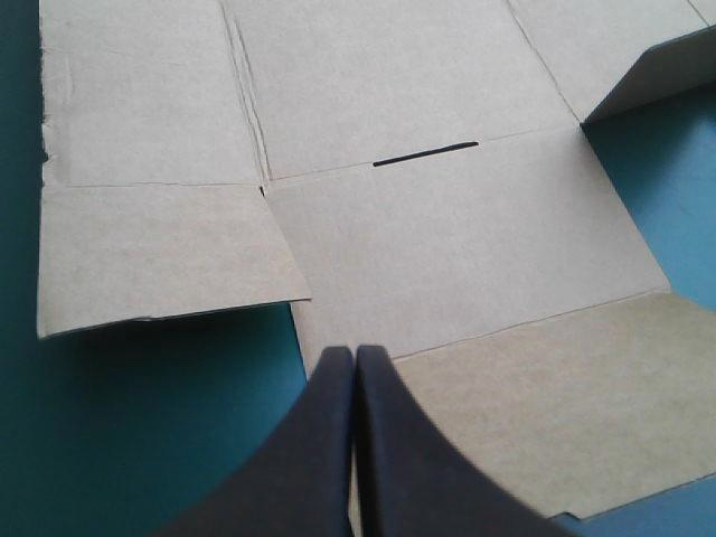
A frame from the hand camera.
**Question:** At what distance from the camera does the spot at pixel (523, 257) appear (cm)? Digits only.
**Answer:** 27.1

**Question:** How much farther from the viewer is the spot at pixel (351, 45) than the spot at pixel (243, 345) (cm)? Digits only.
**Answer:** 8.8

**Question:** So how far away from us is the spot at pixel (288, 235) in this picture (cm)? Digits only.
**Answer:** 27.3

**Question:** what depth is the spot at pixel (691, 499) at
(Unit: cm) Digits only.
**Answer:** 22.2

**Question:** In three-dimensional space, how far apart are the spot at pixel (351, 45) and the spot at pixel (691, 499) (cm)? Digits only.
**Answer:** 28.2

